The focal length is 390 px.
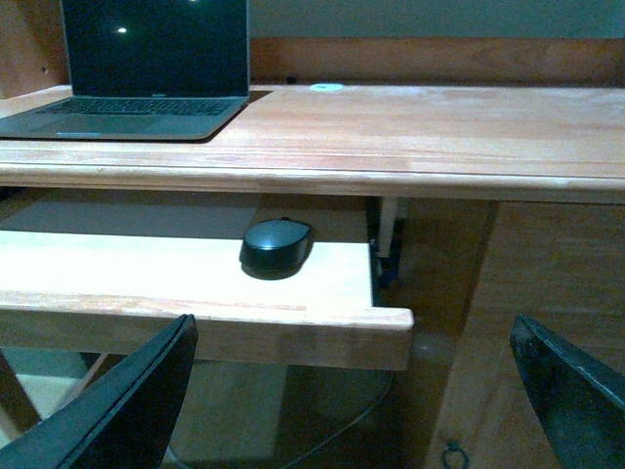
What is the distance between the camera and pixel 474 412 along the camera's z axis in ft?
1.822

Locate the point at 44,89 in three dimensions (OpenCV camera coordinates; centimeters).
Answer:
(-53.9, -30.1, 77.3)

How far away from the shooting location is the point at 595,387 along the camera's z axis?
0.073m

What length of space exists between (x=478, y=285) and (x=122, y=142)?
438 mm

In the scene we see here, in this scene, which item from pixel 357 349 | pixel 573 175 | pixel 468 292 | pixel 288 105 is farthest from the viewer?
pixel 288 105

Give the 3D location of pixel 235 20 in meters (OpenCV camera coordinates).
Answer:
(-0.119, -0.338, 0.595)

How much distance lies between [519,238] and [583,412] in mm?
349

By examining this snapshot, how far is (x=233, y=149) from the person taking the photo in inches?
16.85

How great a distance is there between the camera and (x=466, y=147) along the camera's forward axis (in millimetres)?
429

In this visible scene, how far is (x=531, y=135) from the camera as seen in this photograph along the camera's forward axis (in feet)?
1.526

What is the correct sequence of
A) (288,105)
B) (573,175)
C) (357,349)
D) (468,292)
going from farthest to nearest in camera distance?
(288,105)
(468,292)
(573,175)
(357,349)

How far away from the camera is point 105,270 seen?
14.63 inches

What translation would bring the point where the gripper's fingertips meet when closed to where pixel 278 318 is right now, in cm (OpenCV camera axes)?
(-3.3, 3.5, 18.4)

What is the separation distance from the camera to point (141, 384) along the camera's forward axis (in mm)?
74

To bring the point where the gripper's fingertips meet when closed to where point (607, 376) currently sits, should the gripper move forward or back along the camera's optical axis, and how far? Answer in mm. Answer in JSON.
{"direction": "back", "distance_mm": 25}

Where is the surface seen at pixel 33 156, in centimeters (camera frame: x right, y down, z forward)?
(-30.0, -8.9, 41.4)

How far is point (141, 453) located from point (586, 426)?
88 millimetres

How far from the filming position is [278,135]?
472 mm

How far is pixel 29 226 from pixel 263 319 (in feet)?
1.120

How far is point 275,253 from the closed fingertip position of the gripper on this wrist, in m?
0.252

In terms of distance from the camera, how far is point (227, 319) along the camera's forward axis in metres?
0.286

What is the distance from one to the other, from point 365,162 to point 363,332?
0.178 meters

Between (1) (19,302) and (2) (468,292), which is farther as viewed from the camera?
(2) (468,292)

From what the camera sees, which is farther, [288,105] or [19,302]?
[288,105]

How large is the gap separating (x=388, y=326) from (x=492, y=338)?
25.6 centimetres

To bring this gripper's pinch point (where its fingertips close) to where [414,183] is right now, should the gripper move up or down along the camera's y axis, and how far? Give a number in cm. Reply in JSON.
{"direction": "up", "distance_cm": 7.4}

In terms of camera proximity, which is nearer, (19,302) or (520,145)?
(19,302)
